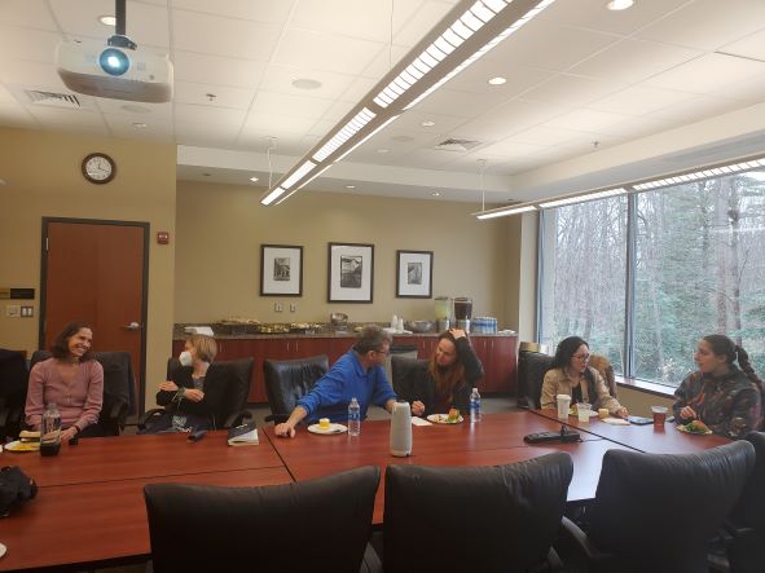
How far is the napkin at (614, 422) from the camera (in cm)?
350.9
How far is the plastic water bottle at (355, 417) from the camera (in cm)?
299.8
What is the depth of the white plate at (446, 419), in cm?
338.3
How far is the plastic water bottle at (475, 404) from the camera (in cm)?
343.6
